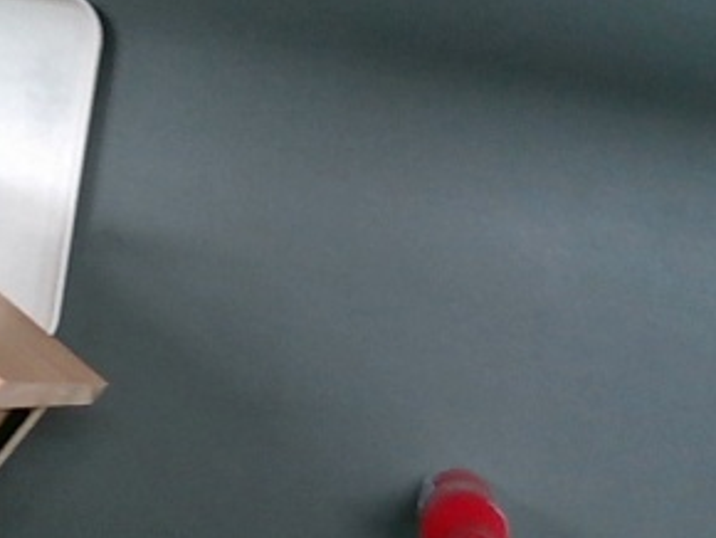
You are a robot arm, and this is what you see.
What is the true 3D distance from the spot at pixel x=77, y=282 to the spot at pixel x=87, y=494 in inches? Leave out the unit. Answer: 6.1
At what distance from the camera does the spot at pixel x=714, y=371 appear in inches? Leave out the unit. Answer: 26.1
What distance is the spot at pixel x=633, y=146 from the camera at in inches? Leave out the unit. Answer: 26.6
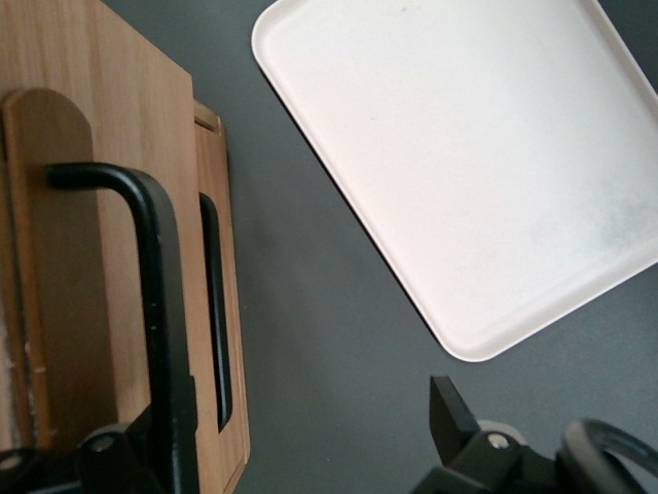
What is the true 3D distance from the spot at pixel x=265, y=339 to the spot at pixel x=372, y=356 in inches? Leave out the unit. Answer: 4.2
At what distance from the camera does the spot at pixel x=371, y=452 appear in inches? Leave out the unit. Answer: 15.6
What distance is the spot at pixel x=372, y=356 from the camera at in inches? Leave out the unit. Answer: 15.2
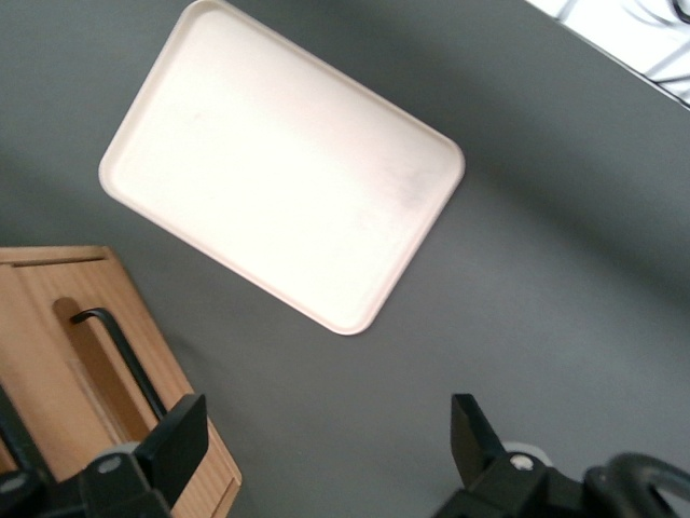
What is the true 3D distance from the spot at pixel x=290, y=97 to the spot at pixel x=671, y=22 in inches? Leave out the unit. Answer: 17.9
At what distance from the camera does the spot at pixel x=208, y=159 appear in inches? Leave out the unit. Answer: 19.9
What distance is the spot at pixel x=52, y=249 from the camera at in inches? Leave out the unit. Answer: 16.3
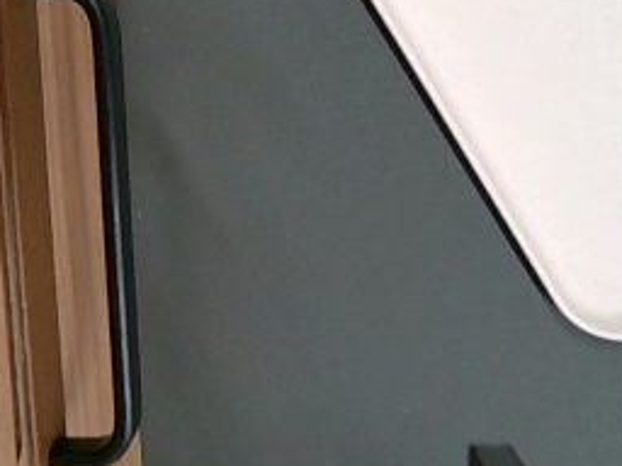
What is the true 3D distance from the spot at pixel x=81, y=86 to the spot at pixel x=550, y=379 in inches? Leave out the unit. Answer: 9.9
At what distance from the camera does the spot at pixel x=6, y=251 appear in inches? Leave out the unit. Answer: 11.0
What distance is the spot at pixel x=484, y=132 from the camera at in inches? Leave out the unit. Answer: 16.6
